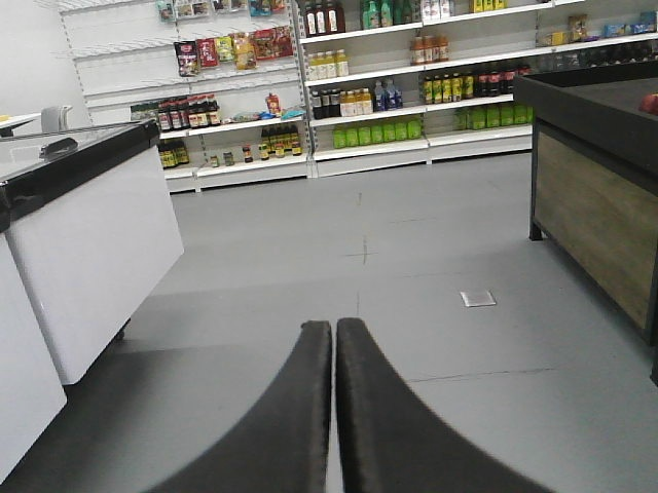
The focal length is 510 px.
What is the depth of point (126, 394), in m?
1.72
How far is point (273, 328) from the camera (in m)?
1.99
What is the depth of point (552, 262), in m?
2.19
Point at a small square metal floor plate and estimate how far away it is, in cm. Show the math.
Location: (474, 298)
Endpoints: (462, 298), (492, 298)
Apparent size = 492 - 462 = 30 px
Real size: about 11.6 cm
Distance = focal length * real size / apparent size = 510 * 11.6 / 30 = 197.2 cm
